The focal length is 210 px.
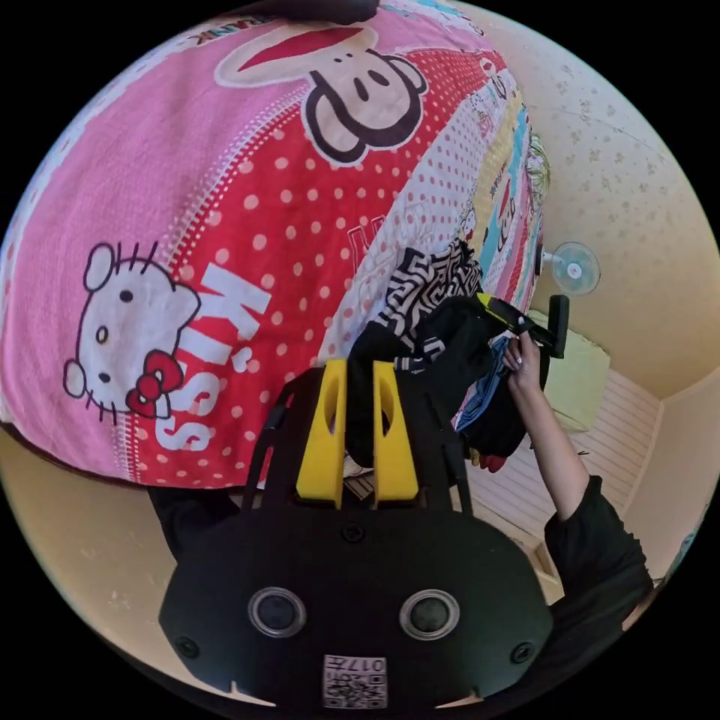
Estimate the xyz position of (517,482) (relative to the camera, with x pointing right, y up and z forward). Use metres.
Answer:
(1.616, -1.205, 1.675)

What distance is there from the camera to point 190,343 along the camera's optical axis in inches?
2.93

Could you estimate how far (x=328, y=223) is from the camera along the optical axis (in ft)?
0.34

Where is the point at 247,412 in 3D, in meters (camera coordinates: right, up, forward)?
(-0.062, -0.024, 0.103)

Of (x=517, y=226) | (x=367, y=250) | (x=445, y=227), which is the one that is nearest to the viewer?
(x=367, y=250)

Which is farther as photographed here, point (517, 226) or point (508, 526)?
point (508, 526)

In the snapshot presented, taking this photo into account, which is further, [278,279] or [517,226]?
[517,226]

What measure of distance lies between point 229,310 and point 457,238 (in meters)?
0.24

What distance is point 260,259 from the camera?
0.274 ft

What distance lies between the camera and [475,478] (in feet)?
6.40

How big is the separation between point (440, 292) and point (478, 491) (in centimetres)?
252.4

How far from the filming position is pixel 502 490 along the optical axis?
174.5 cm

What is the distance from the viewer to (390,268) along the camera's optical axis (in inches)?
6.00

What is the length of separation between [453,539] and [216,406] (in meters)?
0.11

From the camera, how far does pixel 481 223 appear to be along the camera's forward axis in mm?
250

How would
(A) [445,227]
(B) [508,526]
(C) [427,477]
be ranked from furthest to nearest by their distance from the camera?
(B) [508,526]
(A) [445,227]
(C) [427,477]

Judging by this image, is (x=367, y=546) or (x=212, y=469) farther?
(x=212, y=469)

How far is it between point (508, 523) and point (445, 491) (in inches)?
105.49

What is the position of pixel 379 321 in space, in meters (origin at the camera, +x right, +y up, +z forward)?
(0.012, 0.035, 0.158)

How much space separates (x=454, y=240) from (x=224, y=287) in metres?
0.24

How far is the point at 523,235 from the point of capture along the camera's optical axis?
0.50m

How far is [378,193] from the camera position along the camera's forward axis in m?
0.12

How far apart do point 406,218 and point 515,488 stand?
8.520 ft
